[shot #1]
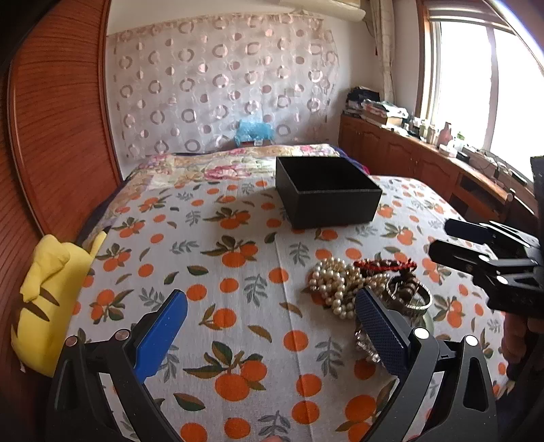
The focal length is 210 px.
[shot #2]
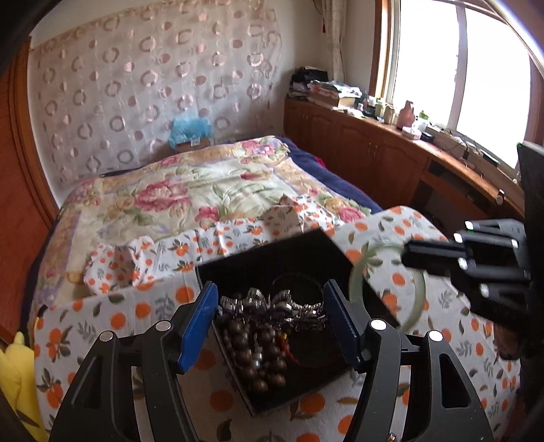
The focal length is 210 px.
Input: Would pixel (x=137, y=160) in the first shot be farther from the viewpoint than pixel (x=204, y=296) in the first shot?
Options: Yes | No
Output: Yes
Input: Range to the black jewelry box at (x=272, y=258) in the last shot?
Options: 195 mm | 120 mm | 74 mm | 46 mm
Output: 195 mm
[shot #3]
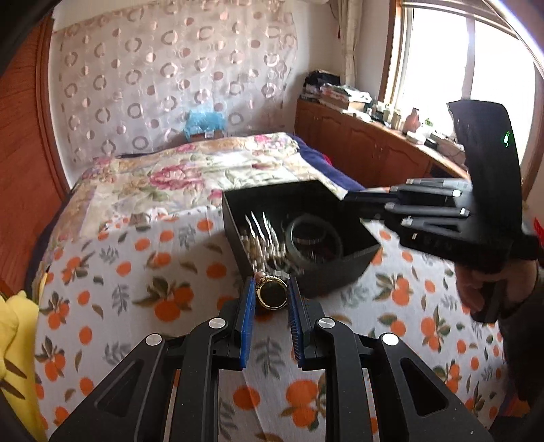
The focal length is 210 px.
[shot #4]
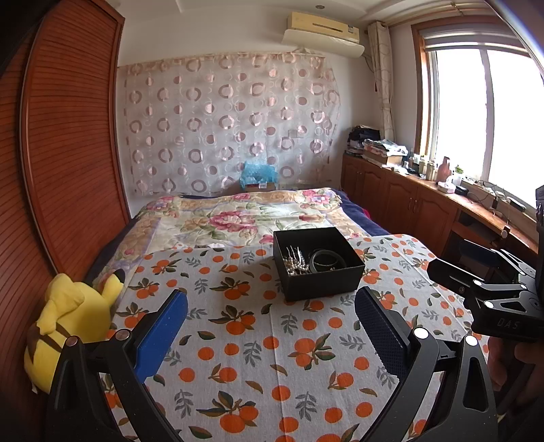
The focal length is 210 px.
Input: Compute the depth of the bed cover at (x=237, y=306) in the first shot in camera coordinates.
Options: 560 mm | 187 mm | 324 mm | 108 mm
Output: 187 mm
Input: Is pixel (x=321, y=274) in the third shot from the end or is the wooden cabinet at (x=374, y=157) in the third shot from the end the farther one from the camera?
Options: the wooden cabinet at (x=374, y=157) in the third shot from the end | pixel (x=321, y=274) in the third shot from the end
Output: the wooden cabinet at (x=374, y=157) in the third shot from the end
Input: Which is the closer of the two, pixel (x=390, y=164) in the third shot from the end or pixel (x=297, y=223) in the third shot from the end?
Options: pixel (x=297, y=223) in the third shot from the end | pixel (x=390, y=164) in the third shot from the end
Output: pixel (x=297, y=223) in the third shot from the end
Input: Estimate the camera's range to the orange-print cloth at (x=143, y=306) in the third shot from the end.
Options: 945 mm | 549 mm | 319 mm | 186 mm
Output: 186 mm
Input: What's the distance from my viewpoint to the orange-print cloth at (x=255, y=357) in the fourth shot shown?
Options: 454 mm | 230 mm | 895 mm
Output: 230 mm
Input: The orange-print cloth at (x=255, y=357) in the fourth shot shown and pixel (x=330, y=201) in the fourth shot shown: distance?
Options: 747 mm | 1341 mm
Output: 1341 mm
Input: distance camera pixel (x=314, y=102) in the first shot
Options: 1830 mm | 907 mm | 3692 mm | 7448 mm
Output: 1830 mm
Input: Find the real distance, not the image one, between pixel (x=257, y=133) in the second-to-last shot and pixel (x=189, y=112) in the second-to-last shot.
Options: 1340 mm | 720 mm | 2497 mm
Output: 720 mm
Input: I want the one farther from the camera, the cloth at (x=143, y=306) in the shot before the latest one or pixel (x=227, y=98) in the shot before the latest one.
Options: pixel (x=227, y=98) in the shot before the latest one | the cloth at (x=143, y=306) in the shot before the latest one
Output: pixel (x=227, y=98) in the shot before the latest one
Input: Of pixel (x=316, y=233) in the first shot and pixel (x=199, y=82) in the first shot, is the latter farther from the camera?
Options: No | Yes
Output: Yes
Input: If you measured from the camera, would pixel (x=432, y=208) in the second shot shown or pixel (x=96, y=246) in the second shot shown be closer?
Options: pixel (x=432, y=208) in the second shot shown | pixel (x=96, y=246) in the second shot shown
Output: pixel (x=96, y=246) in the second shot shown
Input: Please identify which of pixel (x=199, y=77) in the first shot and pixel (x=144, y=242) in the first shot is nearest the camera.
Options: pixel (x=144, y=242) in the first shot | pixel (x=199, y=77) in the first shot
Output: pixel (x=144, y=242) in the first shot
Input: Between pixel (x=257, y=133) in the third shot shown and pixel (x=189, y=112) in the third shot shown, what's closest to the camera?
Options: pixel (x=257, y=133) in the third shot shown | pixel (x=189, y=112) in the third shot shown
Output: pixel (x=189, y=112) in the third shot shown
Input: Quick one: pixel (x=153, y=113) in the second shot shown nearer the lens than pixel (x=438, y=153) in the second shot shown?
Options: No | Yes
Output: No
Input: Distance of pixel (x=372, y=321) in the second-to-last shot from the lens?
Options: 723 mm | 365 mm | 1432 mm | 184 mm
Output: 184 mm
